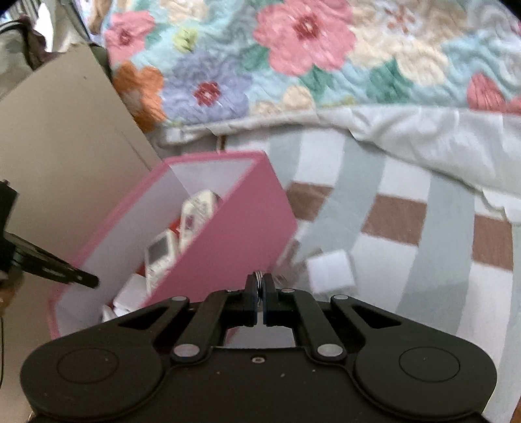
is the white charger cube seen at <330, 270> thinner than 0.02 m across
no
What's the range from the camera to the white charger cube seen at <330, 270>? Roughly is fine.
21 cm
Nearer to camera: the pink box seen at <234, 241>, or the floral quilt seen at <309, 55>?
the pink box
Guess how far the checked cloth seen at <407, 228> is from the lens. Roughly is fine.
22 cm
